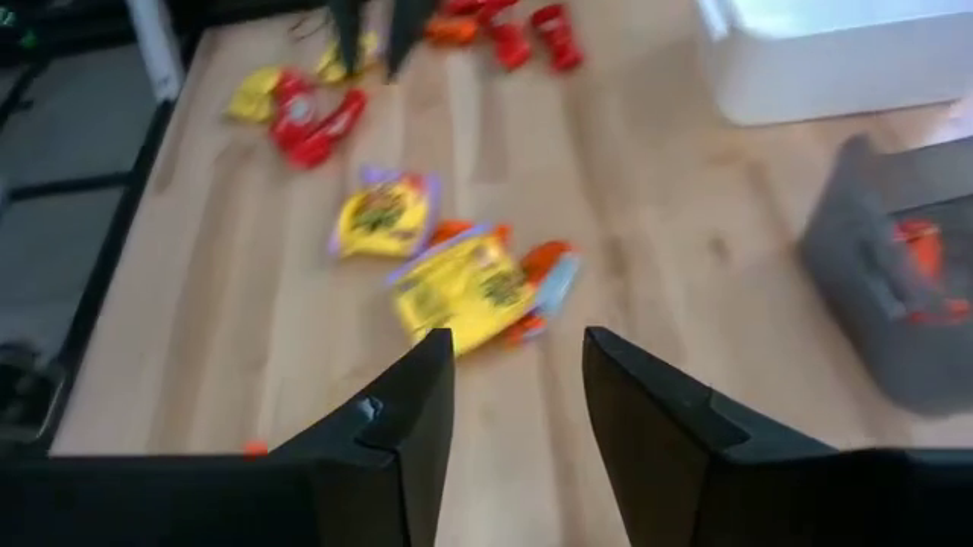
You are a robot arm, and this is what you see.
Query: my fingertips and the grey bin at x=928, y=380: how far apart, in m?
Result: Around 0.234 metres
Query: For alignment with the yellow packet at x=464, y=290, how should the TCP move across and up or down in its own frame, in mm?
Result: Left: 23 millimetres; down: 63 millimetres
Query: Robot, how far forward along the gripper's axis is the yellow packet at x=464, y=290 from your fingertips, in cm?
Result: Around 18.3 centimetres
